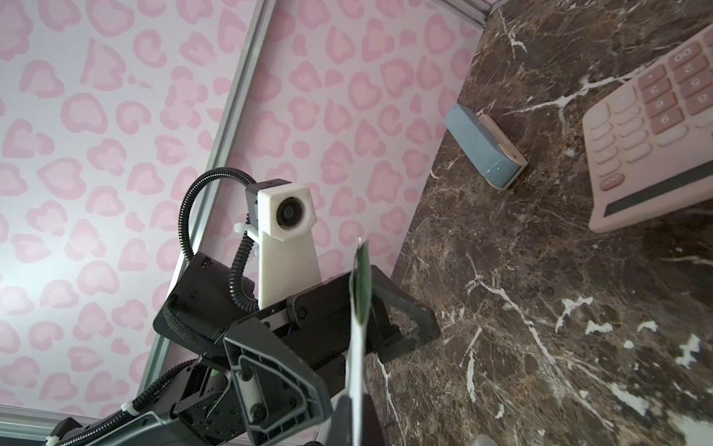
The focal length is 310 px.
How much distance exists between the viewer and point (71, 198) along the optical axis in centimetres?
56.1

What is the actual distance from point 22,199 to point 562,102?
0.870 meters

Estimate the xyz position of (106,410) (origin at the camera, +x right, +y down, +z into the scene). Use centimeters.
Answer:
(-52.8, 36.8, 65.6)

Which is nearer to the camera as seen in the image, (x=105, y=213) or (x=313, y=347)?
(x=313, y=347)

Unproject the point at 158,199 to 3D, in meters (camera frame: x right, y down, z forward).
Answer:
(-0.387, -0.043, 0.592)

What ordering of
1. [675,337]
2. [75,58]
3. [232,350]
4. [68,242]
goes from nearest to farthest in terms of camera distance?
[232,350], [675,337], [75,58], [68,242]

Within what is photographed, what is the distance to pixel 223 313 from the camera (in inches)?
10.14

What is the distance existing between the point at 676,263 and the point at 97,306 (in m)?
0.849

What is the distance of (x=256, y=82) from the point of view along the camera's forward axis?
58.4cm

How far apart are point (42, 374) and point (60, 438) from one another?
0.427 m

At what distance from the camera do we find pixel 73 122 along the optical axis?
53.6 cm

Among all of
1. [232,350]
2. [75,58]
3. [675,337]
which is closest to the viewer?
[232,350]

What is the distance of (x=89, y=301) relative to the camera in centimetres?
60.5

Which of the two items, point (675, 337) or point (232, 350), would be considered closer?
point (232, 350)

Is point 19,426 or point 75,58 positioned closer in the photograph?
point 75,58

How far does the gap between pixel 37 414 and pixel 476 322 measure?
0.849 m

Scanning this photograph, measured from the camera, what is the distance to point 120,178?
57.1cm

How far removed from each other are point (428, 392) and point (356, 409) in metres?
0.400

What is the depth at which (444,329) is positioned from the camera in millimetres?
434

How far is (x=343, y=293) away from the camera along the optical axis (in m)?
0.230

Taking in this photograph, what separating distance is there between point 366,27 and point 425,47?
133 millimetres

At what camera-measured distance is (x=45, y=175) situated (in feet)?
1.785

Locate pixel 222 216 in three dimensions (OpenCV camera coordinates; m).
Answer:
(-0.274, -0.014, 0.625)
